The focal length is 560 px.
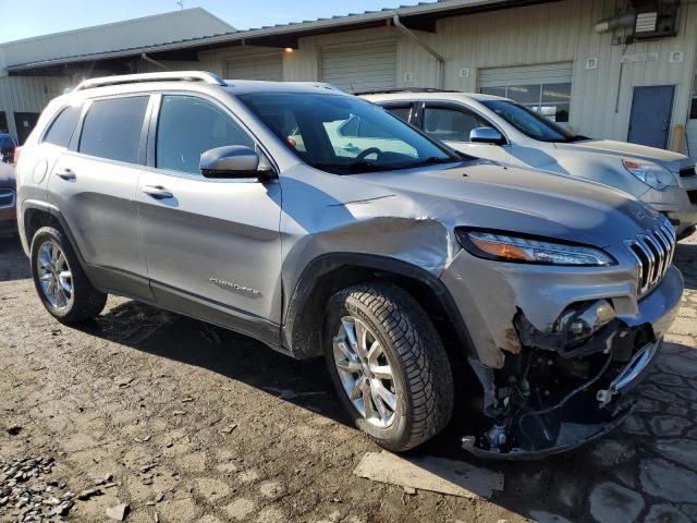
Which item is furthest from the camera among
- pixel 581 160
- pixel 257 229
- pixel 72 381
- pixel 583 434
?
pixel 581 160

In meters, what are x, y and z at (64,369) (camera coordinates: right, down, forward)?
(-1.89, 0.72, 3.75)

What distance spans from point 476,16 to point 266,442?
12.2 metres

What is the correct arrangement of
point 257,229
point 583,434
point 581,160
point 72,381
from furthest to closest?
point 581,160
point 72,381
point 257,229
point 583,434

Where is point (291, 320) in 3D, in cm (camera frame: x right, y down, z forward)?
(-29, 30, 290)

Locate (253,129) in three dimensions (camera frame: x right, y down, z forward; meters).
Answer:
(-0.52, -0.72, 3.09)

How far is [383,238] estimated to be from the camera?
2510 millimetres

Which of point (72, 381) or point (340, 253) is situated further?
point (72, 381)

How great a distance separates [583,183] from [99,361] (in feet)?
10.8

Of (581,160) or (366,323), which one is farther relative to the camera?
(581,160)

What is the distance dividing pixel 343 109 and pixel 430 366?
196cm

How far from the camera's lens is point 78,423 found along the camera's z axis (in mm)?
3092

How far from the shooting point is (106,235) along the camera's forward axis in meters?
3.84

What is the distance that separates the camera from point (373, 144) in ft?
11.4

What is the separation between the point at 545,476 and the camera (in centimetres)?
258

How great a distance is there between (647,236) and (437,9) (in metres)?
10.5

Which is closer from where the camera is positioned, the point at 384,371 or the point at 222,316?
the point at 384,371

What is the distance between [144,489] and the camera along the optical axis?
2531mm

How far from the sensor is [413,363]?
2.45 meters

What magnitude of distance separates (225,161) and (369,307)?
104 centimetres

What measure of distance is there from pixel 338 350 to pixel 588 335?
1203mm

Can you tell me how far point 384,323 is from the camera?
98.6 inches

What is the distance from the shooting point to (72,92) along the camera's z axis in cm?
450
